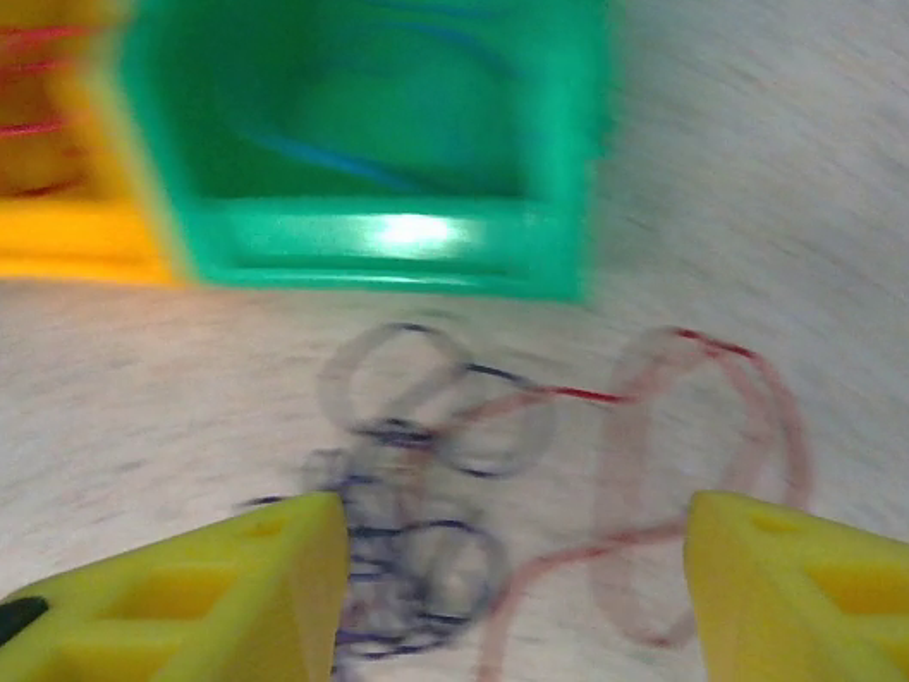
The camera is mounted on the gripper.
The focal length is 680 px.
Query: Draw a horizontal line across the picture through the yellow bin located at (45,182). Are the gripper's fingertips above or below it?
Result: In the picture, the gripper's fingertips are below the yellow bin located at (45,182).
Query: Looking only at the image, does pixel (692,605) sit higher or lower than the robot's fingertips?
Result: Pixel (692,605) is lower in the image.
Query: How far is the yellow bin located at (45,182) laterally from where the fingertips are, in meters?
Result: Around 0.185 m to the left.
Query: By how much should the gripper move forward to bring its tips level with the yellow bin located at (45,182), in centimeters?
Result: Estimated 18.5 cm.
